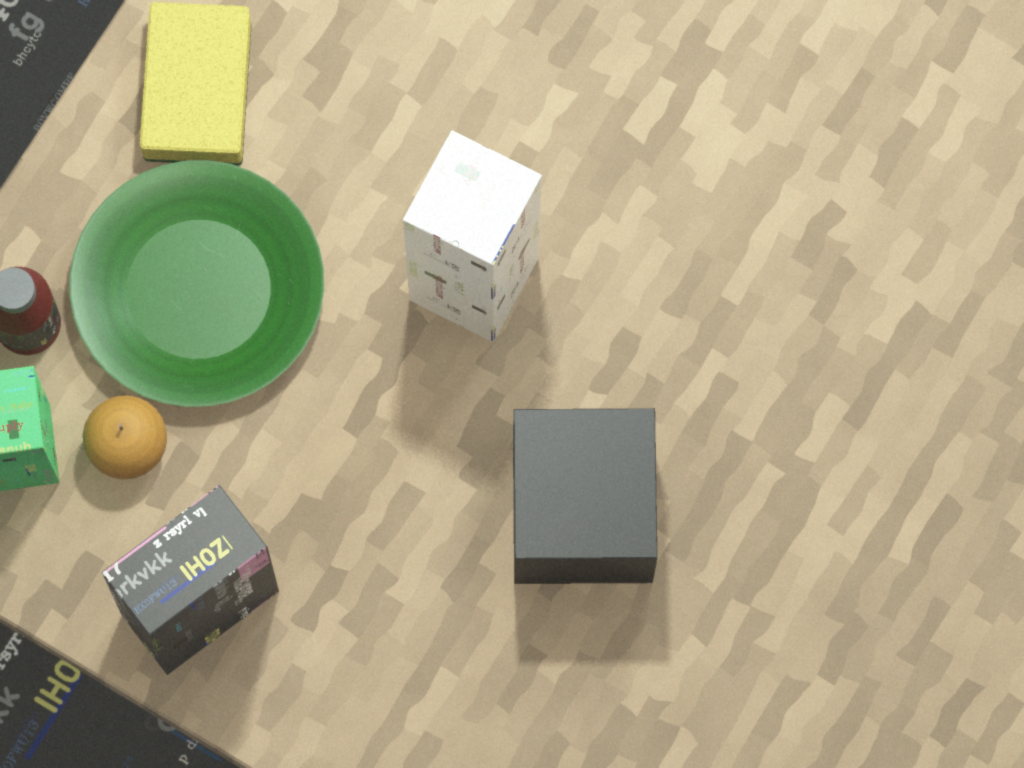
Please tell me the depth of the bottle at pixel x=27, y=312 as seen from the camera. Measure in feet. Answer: roughly 9.8 ft
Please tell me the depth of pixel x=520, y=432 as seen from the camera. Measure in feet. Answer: roughly 9.7 ft
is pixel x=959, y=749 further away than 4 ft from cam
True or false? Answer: true
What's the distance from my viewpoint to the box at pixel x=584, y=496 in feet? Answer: roughly 9.6 ft
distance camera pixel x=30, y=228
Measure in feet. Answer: roughly 10.1 ft
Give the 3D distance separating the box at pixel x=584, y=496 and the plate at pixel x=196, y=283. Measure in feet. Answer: roughly 1.1 ft
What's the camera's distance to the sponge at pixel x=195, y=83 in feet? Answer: roughly 10.1 ft
